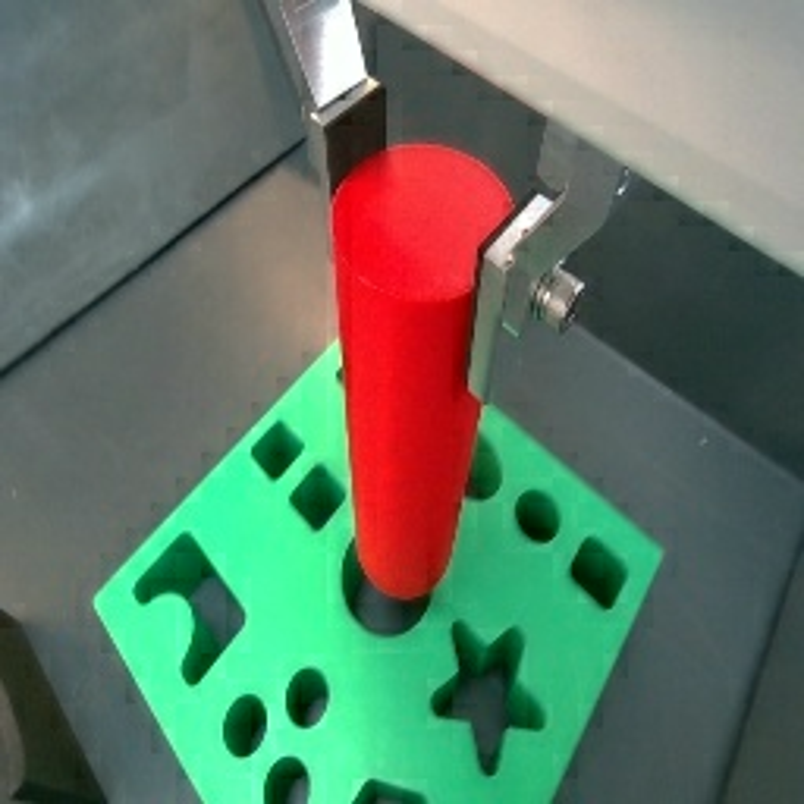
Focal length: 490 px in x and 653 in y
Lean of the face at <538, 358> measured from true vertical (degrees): 90 degrees
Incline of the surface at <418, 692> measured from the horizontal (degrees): 1 degree
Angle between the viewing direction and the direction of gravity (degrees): 37 degrees
